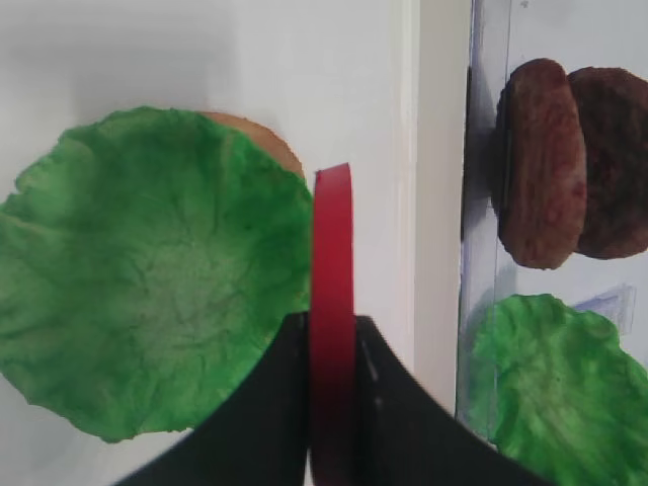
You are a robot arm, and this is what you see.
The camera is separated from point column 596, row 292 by 35.8 centimetres.
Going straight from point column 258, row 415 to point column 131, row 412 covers 12.1 centimetres.
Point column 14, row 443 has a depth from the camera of 17.4 centimetres.
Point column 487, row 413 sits 29.3 centimetres from the camera.
